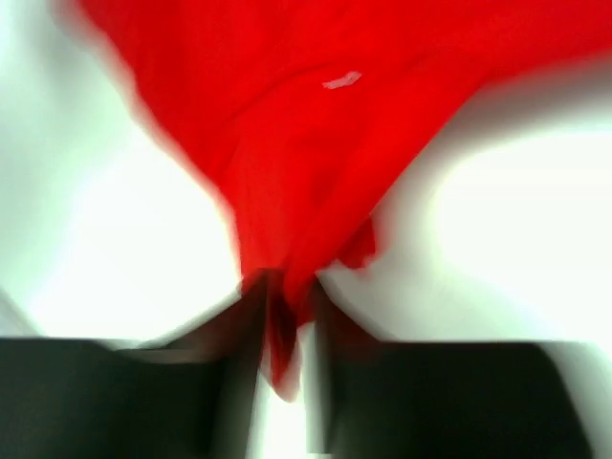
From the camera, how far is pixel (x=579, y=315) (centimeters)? 20.9
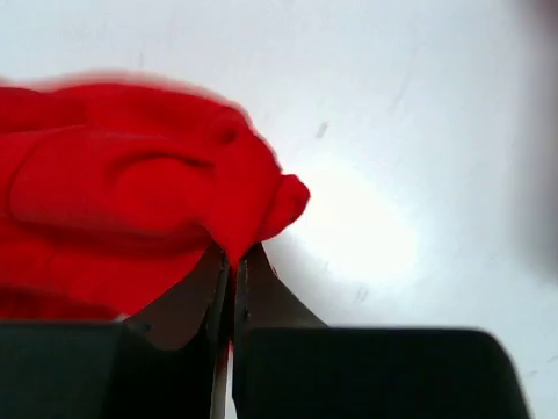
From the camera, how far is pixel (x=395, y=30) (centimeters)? 46.5
